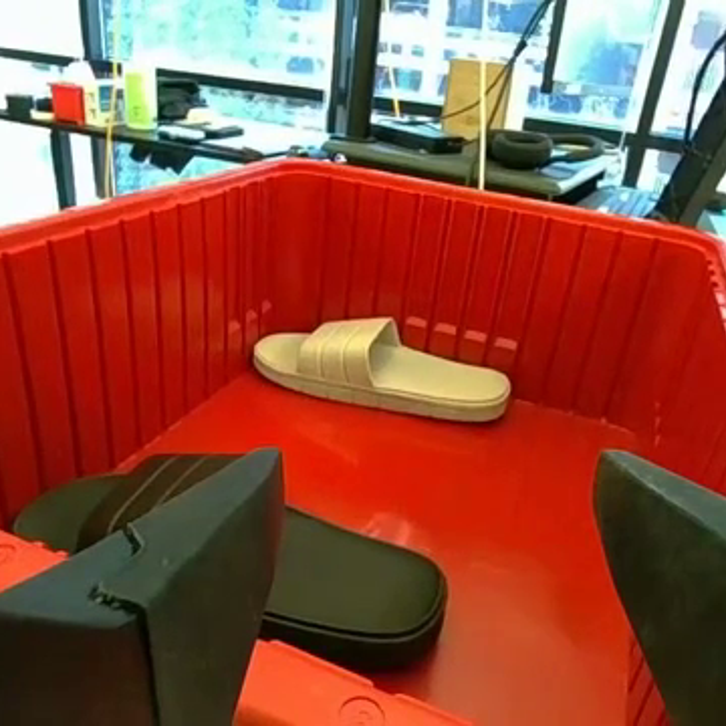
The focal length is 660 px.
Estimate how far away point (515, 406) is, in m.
0.649
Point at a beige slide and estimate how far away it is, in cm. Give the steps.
Position in the image: (345, 361)
Edge pixels: (258, 341), (508, 386)
Apparent size = sqrt((508 - 258)**2 + (386 - 341)**2) = 254 px
Actual size ~ 25.2 cm
Distance = focal length * actual size / apparent size = 660 * 25.2 / 254 = 65.5 cm
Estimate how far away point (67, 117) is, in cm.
229.0
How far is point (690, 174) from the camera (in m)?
0.698
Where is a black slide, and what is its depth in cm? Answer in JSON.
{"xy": [359, 587], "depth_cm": 37.1}
